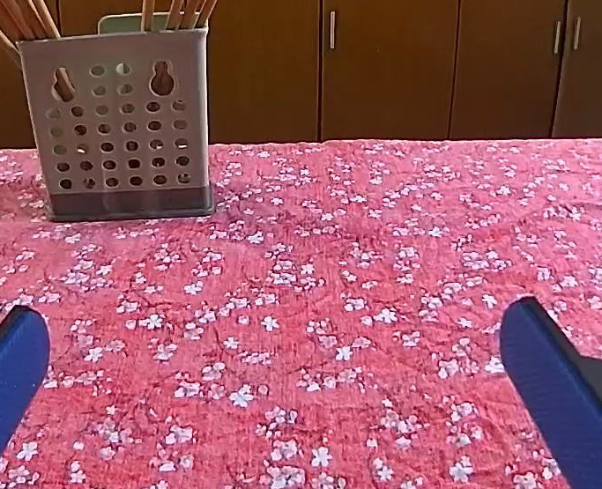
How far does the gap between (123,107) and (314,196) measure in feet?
0.537

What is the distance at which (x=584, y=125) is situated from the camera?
5.488 feet

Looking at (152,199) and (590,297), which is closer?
(590,297)

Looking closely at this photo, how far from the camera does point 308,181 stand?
45.5cm

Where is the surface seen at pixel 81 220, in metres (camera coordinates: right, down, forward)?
(-0.165, -0.014, 0.389)

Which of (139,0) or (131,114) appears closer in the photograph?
(131,114)

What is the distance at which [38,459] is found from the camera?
0.693 feet

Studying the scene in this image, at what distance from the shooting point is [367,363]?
27.7 cm

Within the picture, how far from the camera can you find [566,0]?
1428 millimetres

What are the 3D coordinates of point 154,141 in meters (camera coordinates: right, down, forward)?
(-0.104, -0.072, 0.372)

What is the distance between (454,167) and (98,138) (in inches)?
12.29

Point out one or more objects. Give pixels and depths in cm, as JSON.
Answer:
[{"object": "beige perforated utensil holder", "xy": [125, 127], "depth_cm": 36.0}]

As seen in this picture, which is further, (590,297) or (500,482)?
(590,297)

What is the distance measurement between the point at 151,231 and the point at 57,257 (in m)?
0.071

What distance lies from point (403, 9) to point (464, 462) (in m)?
1.430

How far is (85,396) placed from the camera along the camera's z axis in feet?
0.810

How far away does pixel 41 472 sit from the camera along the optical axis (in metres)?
0.206

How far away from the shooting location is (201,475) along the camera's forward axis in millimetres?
217
